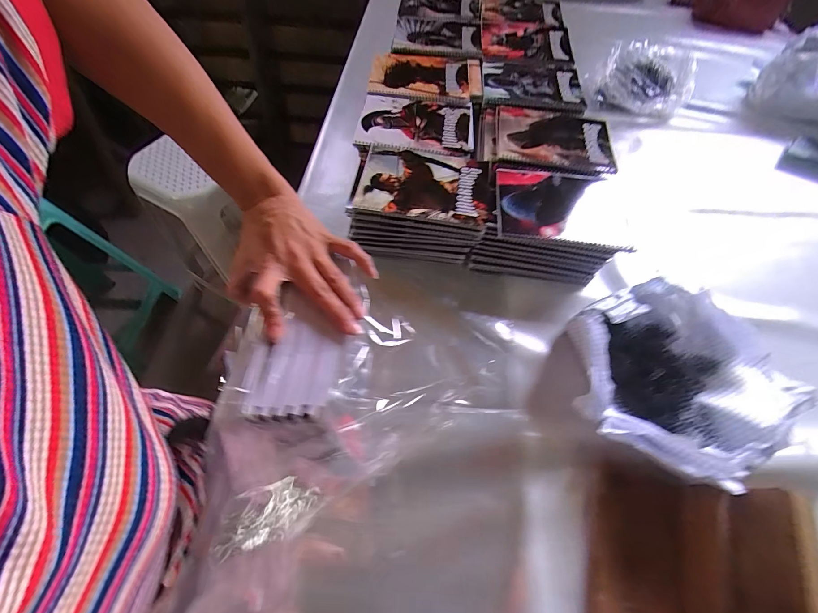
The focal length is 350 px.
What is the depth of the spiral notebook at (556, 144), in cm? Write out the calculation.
Edges: (495, 134), (614, 152)
Physical size ≈ 22.0 cm
Size in pixels = √((614 - 495)² + (152 - 134)²) = 120 px
Distance from the camera = focal length × physical size / size in pixels = 350 × 22.0 / 120 = 64.2 cm
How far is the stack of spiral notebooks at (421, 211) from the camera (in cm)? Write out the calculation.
Edges: (350, 204), (494, 204)
Physical size ≈ 24.4 cm
Size in pixels = 494 - 350 = 144 px
Distance from the camera = focal length × physical size / size in pixels = 350 × 24.4 / 144 = 59.3 cm
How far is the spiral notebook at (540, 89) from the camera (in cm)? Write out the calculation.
Edges: (482, 82), (582, 91)
Physical size ≈ 21.0 cm
Size in pixels = √((582 - 482)² + (91 - 82)²) = 100 px
Distance from the camera = focal length × physical size / size in pixels = 350 × 21.0 / 100 = 73.5 cm
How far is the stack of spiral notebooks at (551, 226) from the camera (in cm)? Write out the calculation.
Edges: (486, 230), (634, 251)
Physical size ≈ 24.6 cm
Size in pixels = √((634 - 486)² + (251 - 230)²) = 149 px
Distance from the camera = focal length × physical size / size in pixels = 350 × 24.6 / 149 = 57.8 cm
